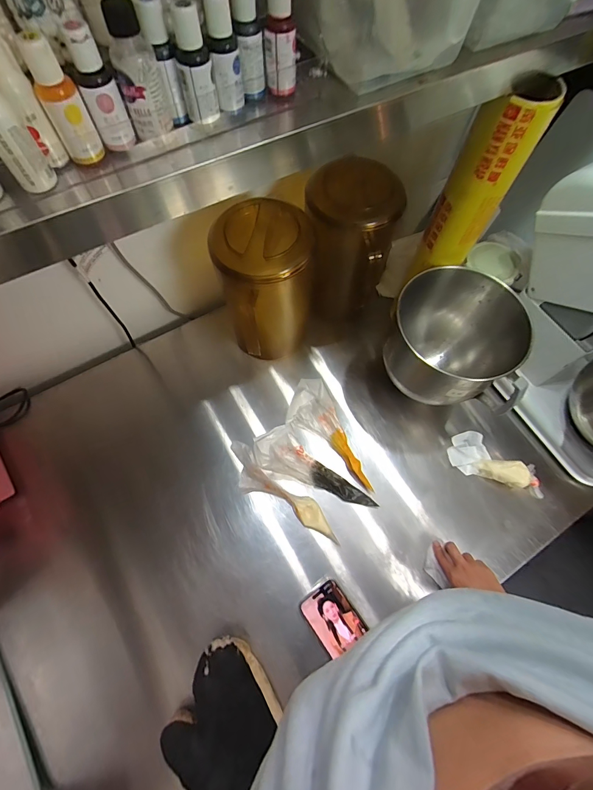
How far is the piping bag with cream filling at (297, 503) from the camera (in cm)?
64.9
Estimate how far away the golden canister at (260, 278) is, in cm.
67.6
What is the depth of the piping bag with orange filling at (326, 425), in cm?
70.1
